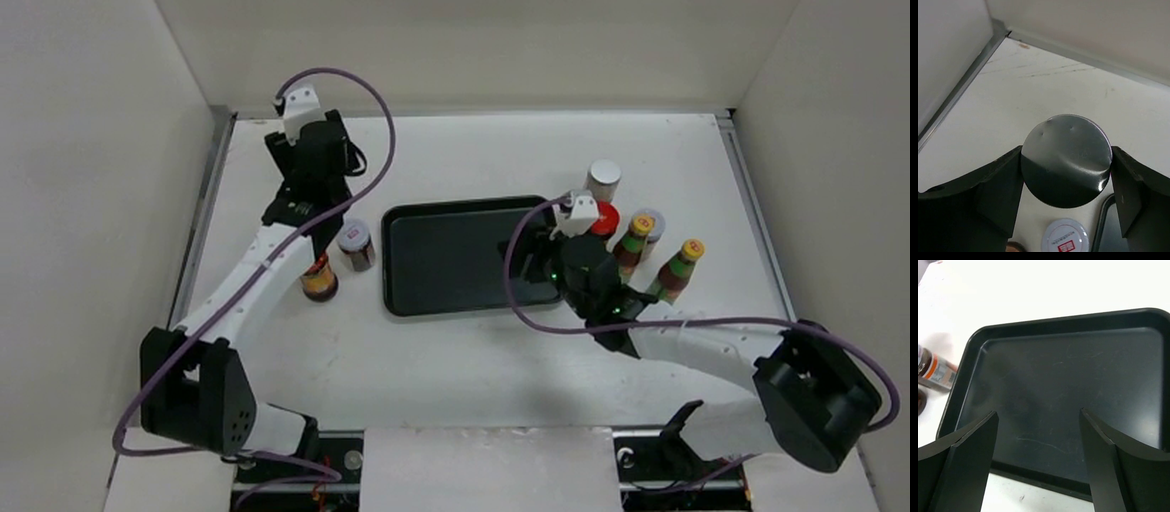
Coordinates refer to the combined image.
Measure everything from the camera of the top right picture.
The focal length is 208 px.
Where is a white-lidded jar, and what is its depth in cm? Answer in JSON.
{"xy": [1063, 238], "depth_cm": 26.4}
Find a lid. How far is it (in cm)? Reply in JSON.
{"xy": [1066, 159], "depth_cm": 12.3}
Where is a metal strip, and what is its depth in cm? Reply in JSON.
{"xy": [957, 93], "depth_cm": 45.3}
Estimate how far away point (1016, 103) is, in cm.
44.9
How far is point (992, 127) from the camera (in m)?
0.423
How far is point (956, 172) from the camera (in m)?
0.382
